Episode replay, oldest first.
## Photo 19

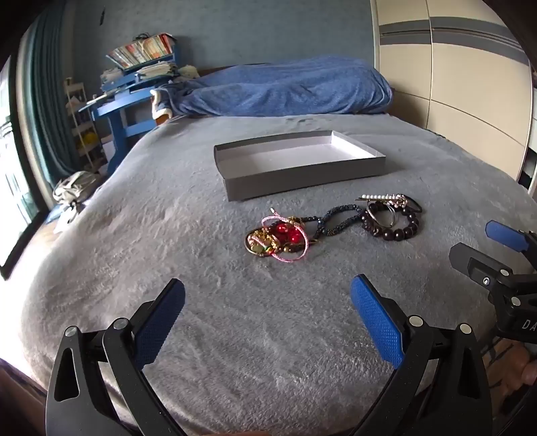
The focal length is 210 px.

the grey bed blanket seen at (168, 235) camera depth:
24 cm
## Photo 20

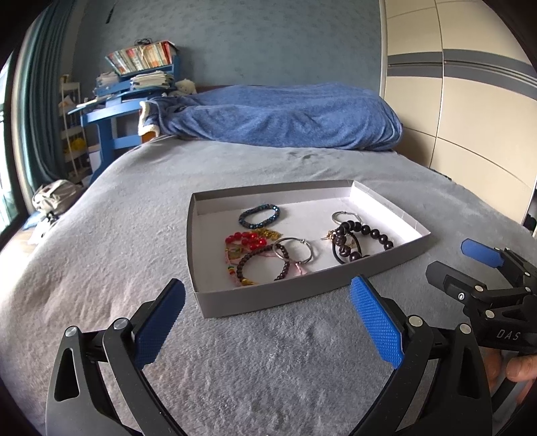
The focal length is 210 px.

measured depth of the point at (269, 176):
48 cm
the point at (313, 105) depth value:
97 cm
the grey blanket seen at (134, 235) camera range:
25 cm
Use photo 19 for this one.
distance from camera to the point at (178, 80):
130 cm
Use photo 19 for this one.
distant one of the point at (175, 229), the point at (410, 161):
the point at (410, 161)
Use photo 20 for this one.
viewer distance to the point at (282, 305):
17 cm
